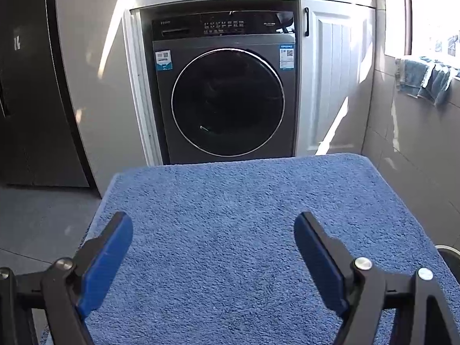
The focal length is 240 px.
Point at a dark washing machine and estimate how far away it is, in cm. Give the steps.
Position in the image: (225, 96)
Opposite edges: (157, 90), (297, 81)
Apparent size = √((297 - 157)² + (90 - 81)²) = 140 px
Actual size ≈ 60.5 cm
Distance = focal length × actual size / apparent size = 240 × 60.5 / 140 = 103.7 cm
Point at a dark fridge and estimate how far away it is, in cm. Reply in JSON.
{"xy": [20, 48], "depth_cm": 86.2}
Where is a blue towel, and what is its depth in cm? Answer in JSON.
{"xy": [249, 237], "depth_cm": 35.2}
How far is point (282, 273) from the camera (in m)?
0.286
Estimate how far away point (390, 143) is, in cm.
90.3
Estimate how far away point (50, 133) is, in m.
1.084
